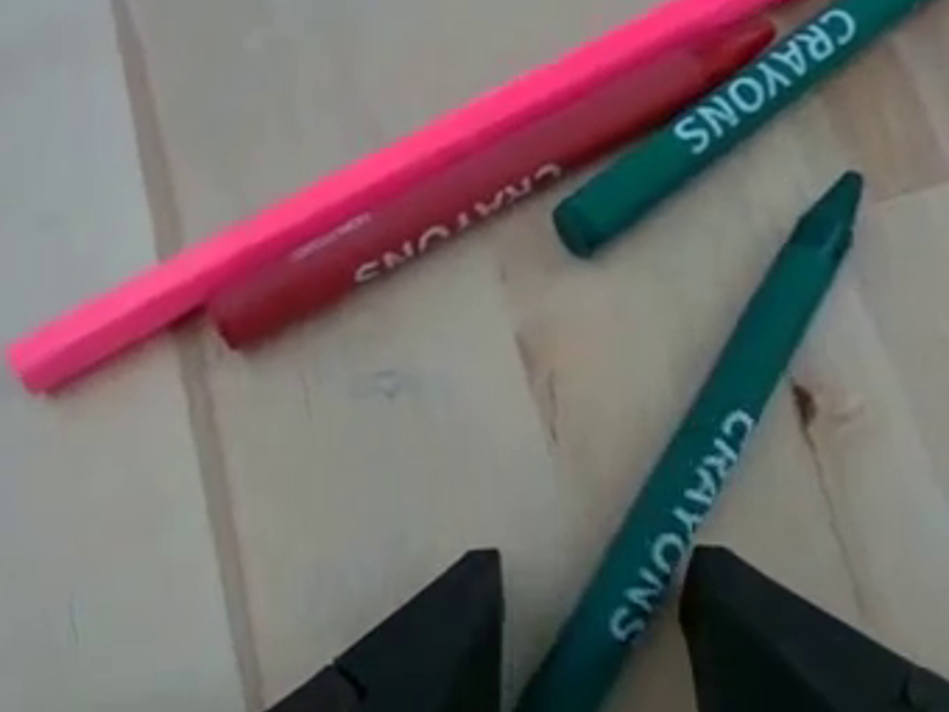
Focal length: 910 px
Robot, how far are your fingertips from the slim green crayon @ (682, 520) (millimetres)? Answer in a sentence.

Right now, the slim green crayon @ (682, 520) is 31 mm from the gripper tips.

